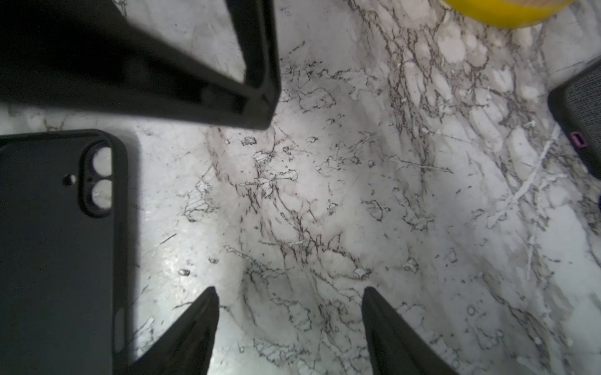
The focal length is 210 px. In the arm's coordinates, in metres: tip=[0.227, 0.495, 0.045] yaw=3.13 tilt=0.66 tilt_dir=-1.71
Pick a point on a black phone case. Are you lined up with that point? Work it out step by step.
Black phone case: at (63, 240)
Spot straight below the gripper: (284, 282)
Offset right in the picture ≈ -0.119 m
Offset up in the picture ≈ 0.025 m
Picture right, in the arm's axes = (cos(yaw), sin(yaw)) = (cos(3.13), sin(3.13)) = (-1.000, 0.012)
Picture up, in the arm's axes = (-sin(yaw), cos(yaw)) = (-0.012, -1.000)
Move = offset right * picture right + offset up * picture up = -0.119 * (-1.000, 0.012) + 0.025 * (-0.012, -1.000) = (0.119, -0.026) m
Goal = tip + move = (0.227, 0.495) + (0.119, -0.026) = (0.346, 0.469) m
Length of the move = sqrt(0.119^2 + (-0.026)^2) = 0.122 m
Lined up (within 0.02 m)? 0.122 >= 0.02, so no
